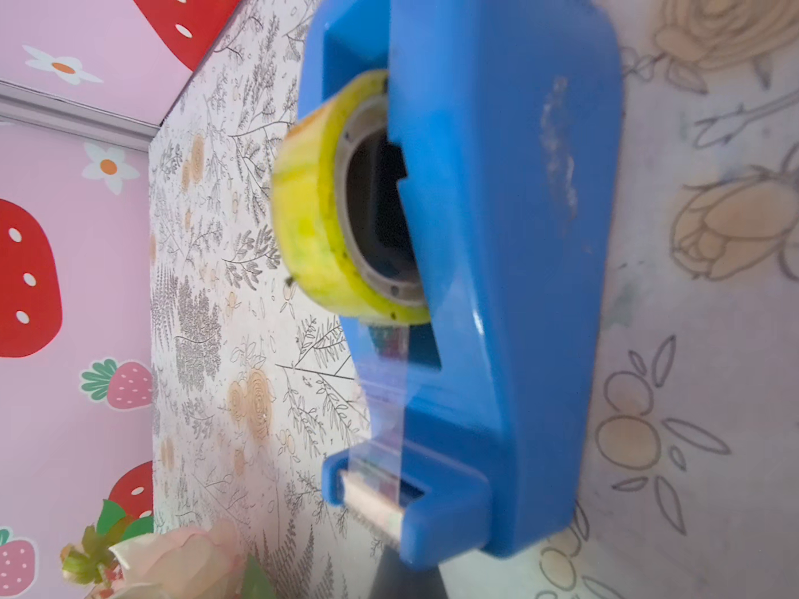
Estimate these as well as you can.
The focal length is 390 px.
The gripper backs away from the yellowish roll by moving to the right.
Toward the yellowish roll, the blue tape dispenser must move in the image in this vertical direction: down.
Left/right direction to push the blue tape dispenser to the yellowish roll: left.
